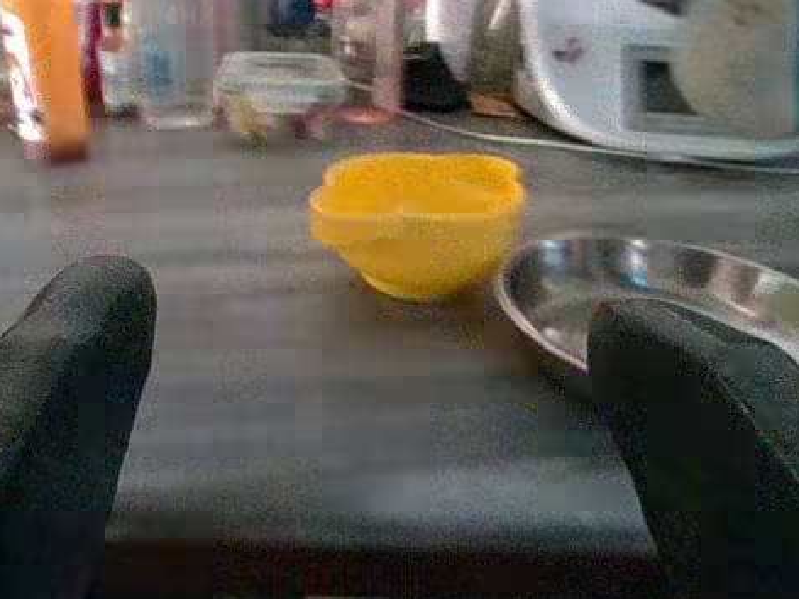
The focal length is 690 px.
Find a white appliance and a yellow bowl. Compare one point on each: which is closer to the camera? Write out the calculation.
White appliance: at (595, 71), depth ≈ 60.8 cm
Yellow bowl: at (425, 224), depth ≈ 31.3 cm
Depths: 31.3 < 60.8
Closer: yellow bowl
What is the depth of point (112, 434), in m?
0.083
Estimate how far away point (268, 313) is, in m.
0.347
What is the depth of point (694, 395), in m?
0.077
